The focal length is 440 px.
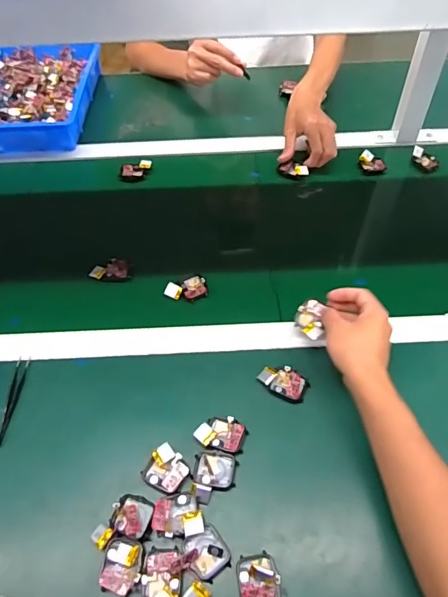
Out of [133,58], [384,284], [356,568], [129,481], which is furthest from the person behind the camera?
[133,58]

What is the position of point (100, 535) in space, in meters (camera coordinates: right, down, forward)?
(-0.123, 0.237, 0.439)

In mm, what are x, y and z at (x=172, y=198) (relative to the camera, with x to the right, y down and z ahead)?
(-151, -294, 1303)

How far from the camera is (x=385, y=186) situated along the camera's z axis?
92.6cm

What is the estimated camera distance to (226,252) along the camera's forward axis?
1.277 metres

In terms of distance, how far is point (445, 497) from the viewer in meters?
0.377

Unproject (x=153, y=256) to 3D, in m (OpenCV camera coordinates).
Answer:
(-0.218, -0.129, 1.378)

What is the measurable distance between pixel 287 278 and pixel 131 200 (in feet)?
2.578

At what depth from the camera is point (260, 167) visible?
80.4 cm

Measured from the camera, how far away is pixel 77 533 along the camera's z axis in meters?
0.457

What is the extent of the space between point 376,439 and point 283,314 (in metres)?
0.219

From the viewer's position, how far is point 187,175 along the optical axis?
2.638ft

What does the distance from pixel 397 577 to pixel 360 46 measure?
3.746ft

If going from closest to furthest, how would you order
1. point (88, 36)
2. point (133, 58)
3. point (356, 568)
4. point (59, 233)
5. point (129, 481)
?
1. point (88, 36)
2. point (356, 568)
3. point (129, 481)
4. point (133, 58)
5. point (59, 233)

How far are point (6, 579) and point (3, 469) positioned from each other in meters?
0.108

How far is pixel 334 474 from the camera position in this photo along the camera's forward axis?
47.4cm

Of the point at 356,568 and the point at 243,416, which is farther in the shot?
the point at 243,416

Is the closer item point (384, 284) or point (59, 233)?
point (384, 284)

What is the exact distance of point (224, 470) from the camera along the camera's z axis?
0.478m

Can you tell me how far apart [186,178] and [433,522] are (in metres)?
0.643

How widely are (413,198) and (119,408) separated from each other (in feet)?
2.323

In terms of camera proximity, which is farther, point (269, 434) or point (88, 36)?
point (269, 434)

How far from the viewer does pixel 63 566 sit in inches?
17.43
